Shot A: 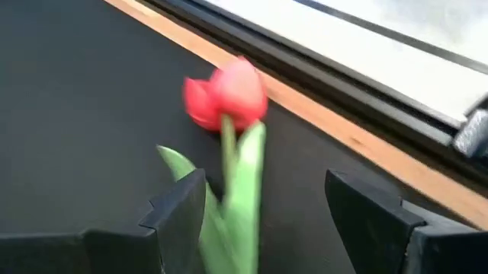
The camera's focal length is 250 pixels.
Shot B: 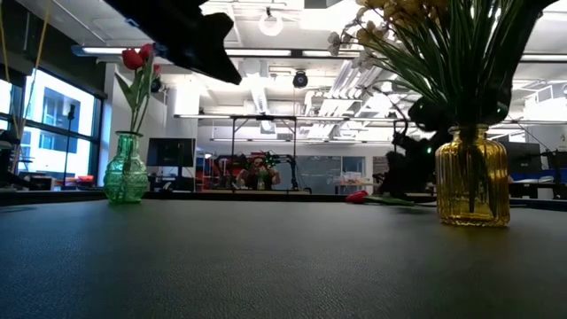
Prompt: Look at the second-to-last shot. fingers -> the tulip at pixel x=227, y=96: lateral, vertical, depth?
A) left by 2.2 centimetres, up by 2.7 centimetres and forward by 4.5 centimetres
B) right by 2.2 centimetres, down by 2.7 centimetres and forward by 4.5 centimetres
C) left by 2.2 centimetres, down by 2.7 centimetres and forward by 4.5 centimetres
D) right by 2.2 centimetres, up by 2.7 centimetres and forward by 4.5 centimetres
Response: A)

